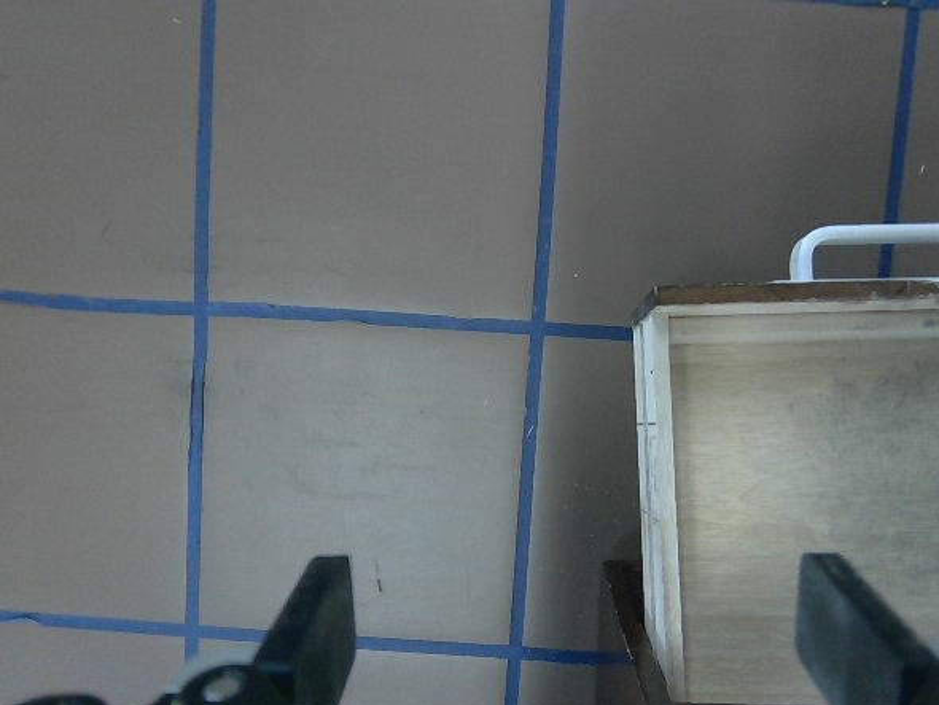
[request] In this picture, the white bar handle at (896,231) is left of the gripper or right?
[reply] right
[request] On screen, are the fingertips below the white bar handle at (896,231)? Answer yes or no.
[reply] Yes
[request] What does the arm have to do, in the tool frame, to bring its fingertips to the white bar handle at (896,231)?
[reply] 0.179 meters right; 0.067 meters up; 0.253 meters forward
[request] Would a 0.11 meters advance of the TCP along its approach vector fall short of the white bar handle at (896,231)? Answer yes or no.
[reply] Yes
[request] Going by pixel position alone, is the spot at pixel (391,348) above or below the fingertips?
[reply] Above
